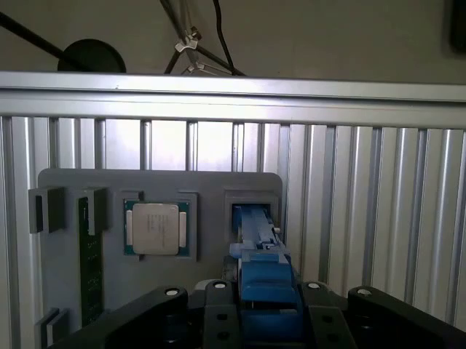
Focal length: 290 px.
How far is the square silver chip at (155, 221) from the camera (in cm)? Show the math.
Physical span ≈ 4.2 cm
Opposite edges: (155, 203), (155, 254)
Span in pixels = 254 - 203 = 51 px
Depth = focal length · physical span / span in pixels = 290 · 4.2 / 51 = 23.9 cm
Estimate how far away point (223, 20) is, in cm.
102.0
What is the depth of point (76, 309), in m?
0.246
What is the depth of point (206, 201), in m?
0.239
